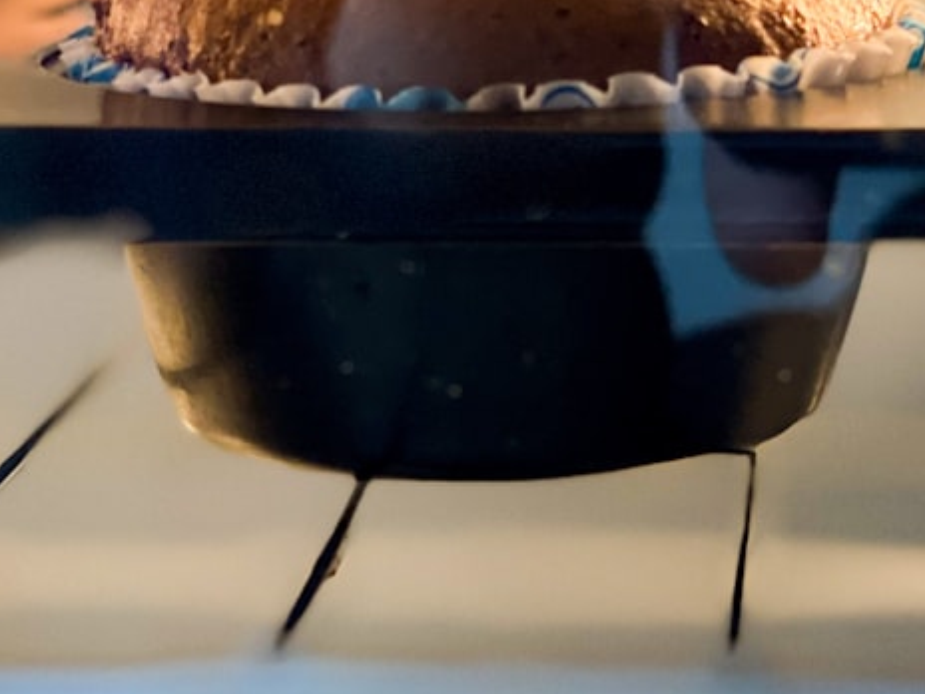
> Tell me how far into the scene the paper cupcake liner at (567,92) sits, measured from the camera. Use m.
0.237
